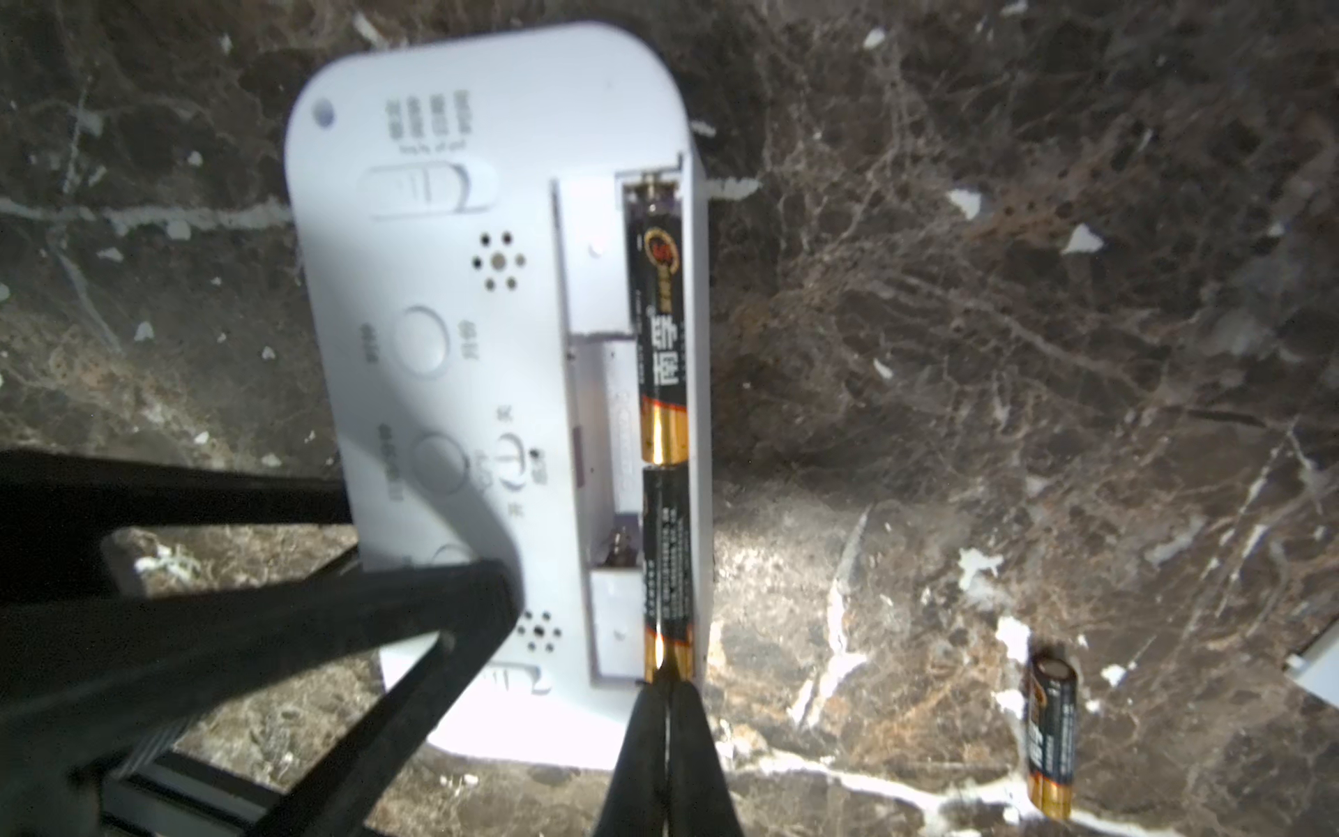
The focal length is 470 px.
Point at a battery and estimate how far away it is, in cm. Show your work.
Position in the image: (667, 545)
Opposite edges: (667, 467), (669, 660)
Size in the image = sqrt((669 - 667)**2 + (660 - 467)**2) = 193 px
Physical size ~ 3.6 cm
Depth = focal length * physical size / size in the image = 470 * 3.6 / 193 = 8.8 cm
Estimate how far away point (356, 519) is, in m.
0.101
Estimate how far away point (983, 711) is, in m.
0.140
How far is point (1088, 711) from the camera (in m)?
0.136
